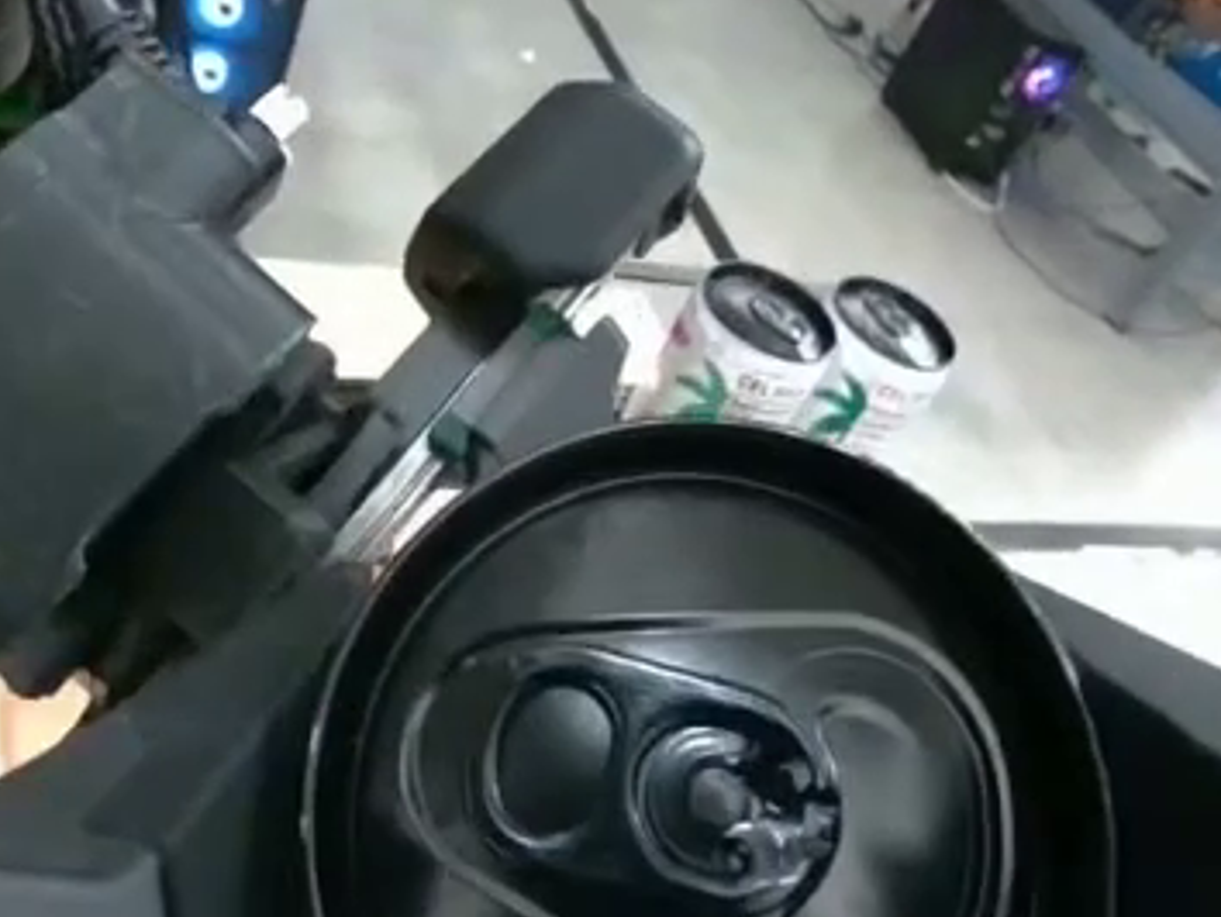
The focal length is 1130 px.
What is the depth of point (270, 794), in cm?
7.5
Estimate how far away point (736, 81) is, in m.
3.31
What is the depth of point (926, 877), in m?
0.08
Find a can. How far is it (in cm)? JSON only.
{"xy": [750, 339], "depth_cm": 39.9}
